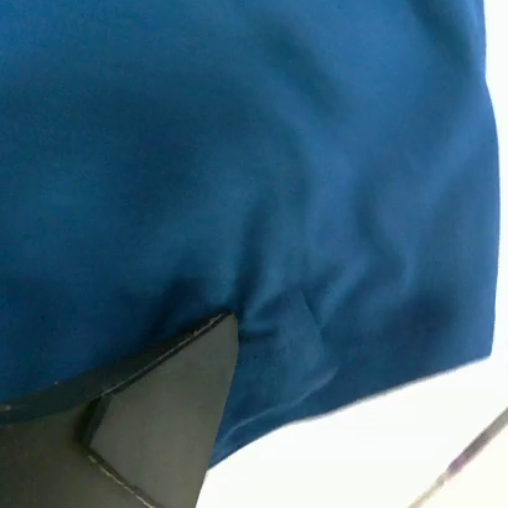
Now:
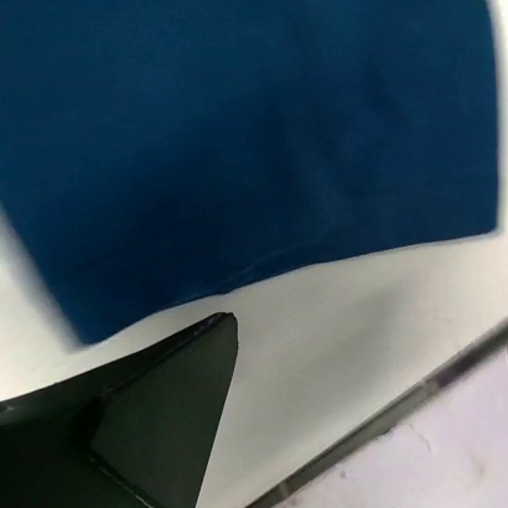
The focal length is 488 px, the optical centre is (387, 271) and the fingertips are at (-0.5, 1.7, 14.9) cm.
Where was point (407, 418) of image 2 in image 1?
[423, 504]
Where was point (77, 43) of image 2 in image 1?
out of view
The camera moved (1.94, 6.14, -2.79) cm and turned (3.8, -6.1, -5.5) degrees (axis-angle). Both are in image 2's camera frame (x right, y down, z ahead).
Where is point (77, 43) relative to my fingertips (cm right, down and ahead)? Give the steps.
Match in image 1: out of view, so can't triangulate
Depth: about 14.7 cm
Right of the camera: about -9.5 cm
Down from the camera: about -6.9 cm
From the fingertips = (right, down, depth) - fingertips = (-9.5, -6.9, 14.7) - (-0.5, 1.7, 14.9) = (-9.0, -8.6, -0.2) cm
Between the fingers? no
